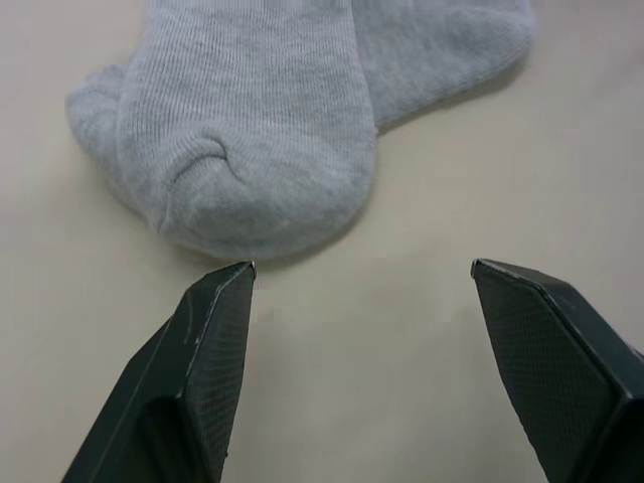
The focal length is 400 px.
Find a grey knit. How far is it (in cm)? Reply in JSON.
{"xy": [233, 131], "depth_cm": 10.8}
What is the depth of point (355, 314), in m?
0.108
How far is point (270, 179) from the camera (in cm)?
10.5
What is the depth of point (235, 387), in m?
0.079
